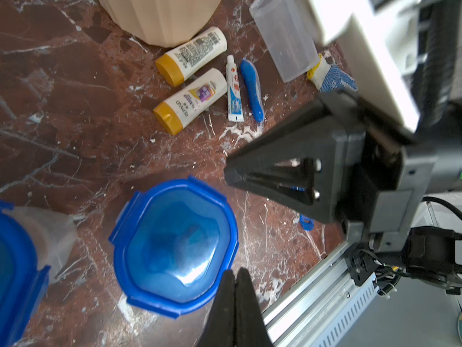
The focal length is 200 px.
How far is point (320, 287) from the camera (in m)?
0.38
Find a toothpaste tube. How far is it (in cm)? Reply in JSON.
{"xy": [234, 93], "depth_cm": 34.1}
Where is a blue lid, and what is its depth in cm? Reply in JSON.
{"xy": [173, 237], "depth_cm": 14.1}
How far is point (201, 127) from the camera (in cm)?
32.0
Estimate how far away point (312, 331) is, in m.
0.35
